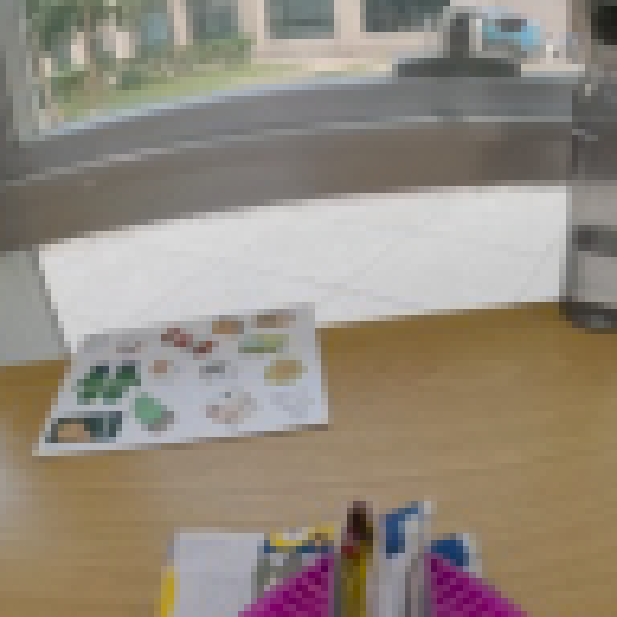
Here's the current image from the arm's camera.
Input: Which is at less depth: the spot at <112, 543> or the spot at <118, 440>?
Output: The spot at <112, 543>
Input: Along the optical axis, what's the offset from the spot at <234, 485> to the spot at <575, 28>? No need to be exact. Don't use digits.
Output: Five inches
Input: Work out how far the spot at <48, 575> is from the camera's viewpoint. No need to be exact. Don't use digits.
Output: Eleven inches
Input: What's the depth to the spot at <99, 35>? No need to be exact. Don't use digits.
Output: Seventeen inches
Input: How much distance lies between the spot at <575, 28> and the spot at <234, 485>, point to point? No need to be exact. Don't use digits.
Output: Nineteen inches
